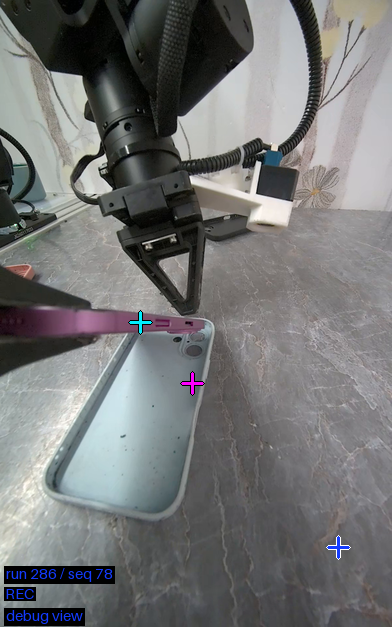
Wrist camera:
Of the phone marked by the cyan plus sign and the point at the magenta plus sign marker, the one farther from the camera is the point at the magenta plus sign marker.
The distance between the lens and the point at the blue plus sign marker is 11 cm.
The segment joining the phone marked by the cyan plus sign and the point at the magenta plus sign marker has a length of 10 cm.
